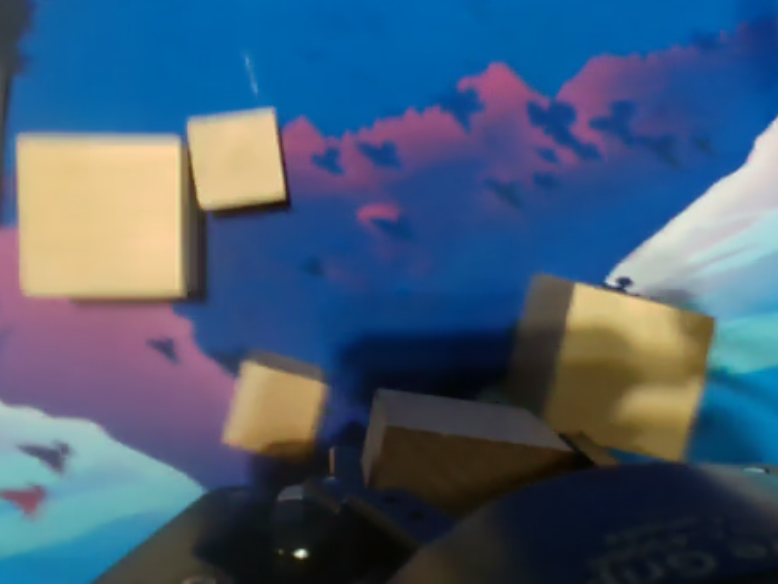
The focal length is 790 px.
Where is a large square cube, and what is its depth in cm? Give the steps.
Position in the image: (109, 241)
Endpoints: (20, 217), (197, 217)
Span in pixels = 197 - 20 = 177 px
Actual span ≈ 5.5 cm
Depth = focal length · actual span / span in pixels = 790 · 5.5 / 177 = 24.5 cm
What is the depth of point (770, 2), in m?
0.298
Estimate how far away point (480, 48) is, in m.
0.296
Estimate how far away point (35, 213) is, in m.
0.249
